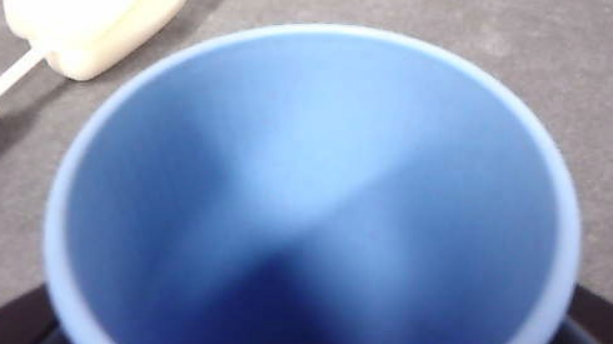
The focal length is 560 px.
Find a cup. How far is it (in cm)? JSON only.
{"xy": [300, 204], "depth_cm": 12.7}
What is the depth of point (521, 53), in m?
0.276
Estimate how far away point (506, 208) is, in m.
0.091
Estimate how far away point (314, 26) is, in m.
0.105
